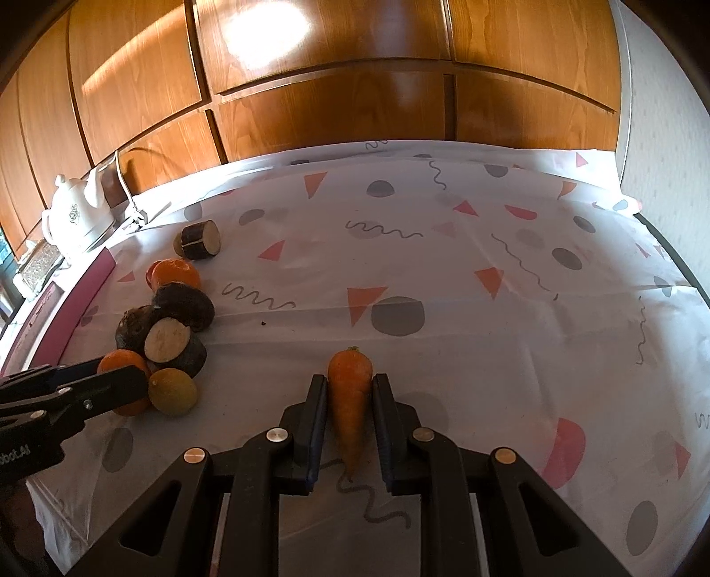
Pick the farther one: the spot at (230, 158) or the spot at (535, 412).
The spot at (230, 158)

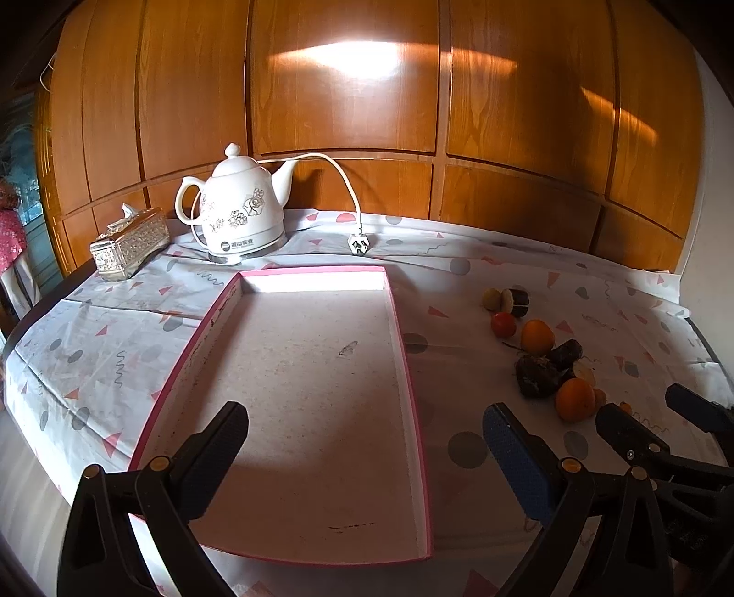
Pick the farther one: the spot at (563, 195) or the spot at (213, 360).
The spot at (563, 195)

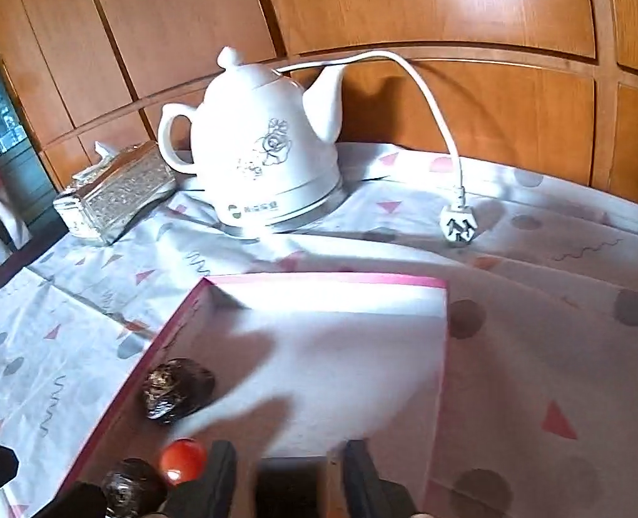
Pick the farther one: the spot at (109, 333) or the spot at (431, 418).
The spot at (109, 333)

